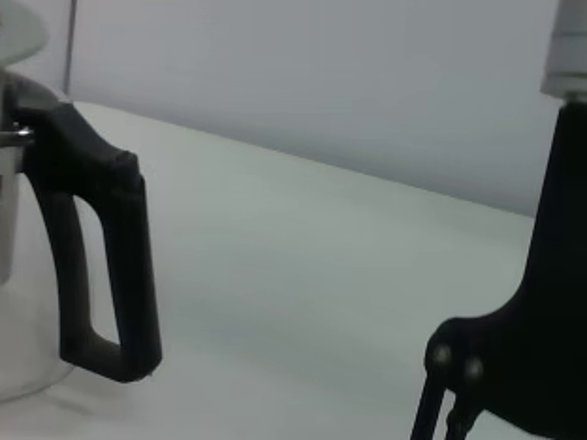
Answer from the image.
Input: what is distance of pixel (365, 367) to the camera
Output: Approximately 55.0 centimetres.
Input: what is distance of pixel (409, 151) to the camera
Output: Approximately 83.6 centimetres.
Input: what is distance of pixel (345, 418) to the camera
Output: Approximately 50.1 centimetres.
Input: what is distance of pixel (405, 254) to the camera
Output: Approximately 69.4 centimetres.
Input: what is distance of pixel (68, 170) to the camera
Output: Approximately 42.9 centimetres.
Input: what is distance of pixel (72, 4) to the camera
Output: Approximately 85.8 centimetres.
